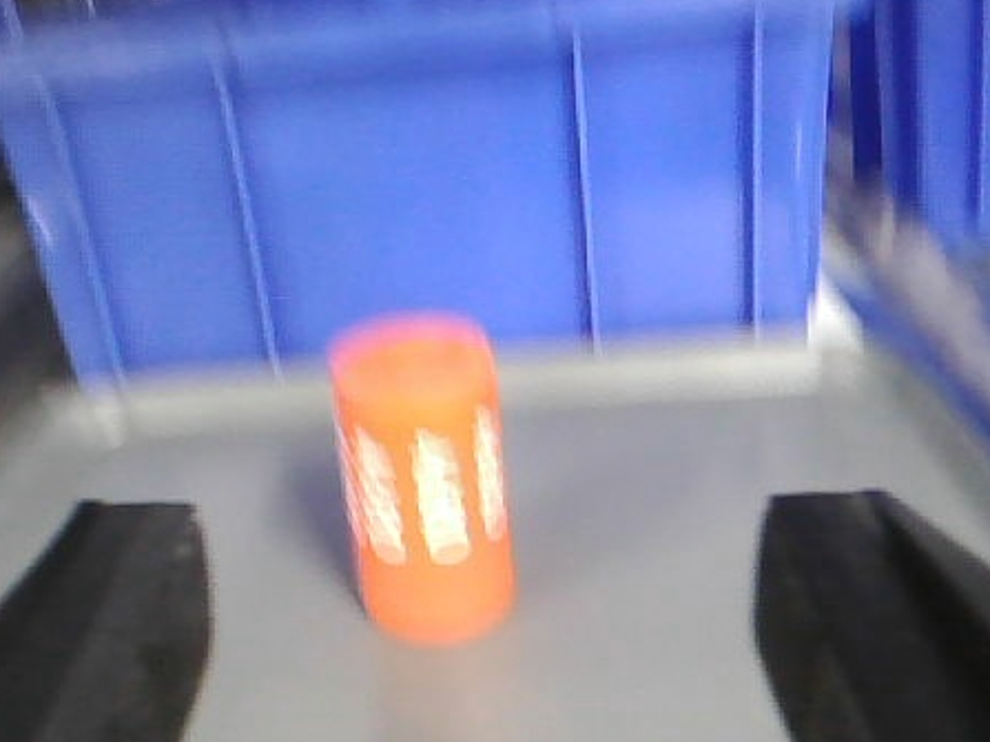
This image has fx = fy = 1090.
### Down or up in the picture: which way must the orange capacitor at pixel (421, 479) go to end up at the large blue bin at pixel (426, 173)?
up

### Is the orange capacitor at pixel (421, 479) supposed to come closer to the camera or go farther from the camera to get to the large blue bin at pixel (426, 173)?
farther

### Tell me if the fingertips are on the left or right side of the large blue bin at pixel (426, 173) as seen in the image.
right

### What's the sideways direction that gets the gripper in line with the orange capacitor at pixel (421, 479)?
left

